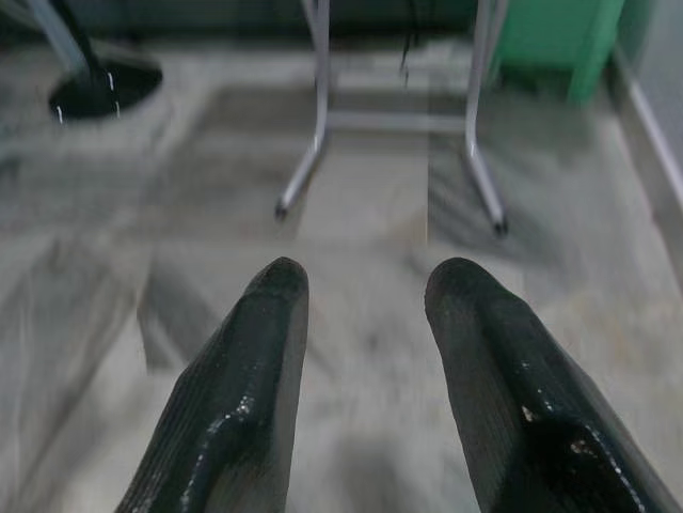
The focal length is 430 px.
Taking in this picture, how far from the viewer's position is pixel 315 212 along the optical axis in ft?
3.31

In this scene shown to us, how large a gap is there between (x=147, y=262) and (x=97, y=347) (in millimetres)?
206

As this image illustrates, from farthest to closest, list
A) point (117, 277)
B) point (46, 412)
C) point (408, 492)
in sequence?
point (117, 277) → point (46, 412) → point (408, 492)

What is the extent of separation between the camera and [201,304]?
884 mm

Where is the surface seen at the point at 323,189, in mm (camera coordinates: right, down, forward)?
(-42, -147, 1057)

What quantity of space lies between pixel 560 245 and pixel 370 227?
399 mm

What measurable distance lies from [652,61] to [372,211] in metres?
0.73

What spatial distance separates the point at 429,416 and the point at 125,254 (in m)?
0.74

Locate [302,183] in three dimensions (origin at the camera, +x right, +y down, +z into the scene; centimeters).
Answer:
(-9.0, -15.6, 101.5)

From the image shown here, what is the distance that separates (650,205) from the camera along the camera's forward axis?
0.94 m

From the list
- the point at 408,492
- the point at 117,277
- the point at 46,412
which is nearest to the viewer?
the point at 408,492

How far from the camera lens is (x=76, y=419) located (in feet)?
2.55

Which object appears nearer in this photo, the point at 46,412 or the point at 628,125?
the point at 46,412

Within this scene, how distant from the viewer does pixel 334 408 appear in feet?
2.40

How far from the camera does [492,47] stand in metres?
0.95

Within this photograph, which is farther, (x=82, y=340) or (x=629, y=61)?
(x=629, y=61)

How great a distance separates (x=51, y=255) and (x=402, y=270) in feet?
2.65

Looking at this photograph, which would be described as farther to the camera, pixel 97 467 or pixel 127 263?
pixel 127 263

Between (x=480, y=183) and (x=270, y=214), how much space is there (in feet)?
1.58

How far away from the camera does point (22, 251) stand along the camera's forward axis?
3.347ft

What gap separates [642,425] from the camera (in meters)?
0.68

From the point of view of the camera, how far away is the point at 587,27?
1.06 metres

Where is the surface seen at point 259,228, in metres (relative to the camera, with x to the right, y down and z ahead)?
(-0.186, -0.050, 0.993)
